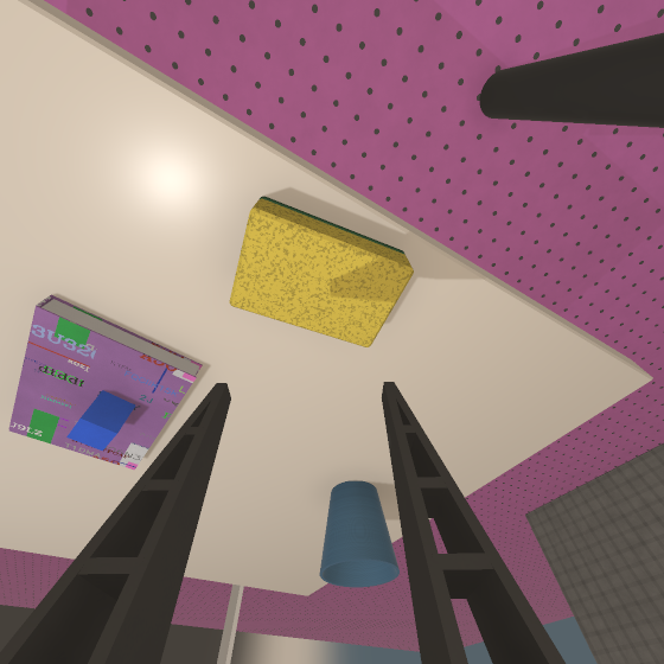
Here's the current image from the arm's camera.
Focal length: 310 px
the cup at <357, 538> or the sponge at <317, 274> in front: sponge
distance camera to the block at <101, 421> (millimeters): 250
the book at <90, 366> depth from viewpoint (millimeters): 250
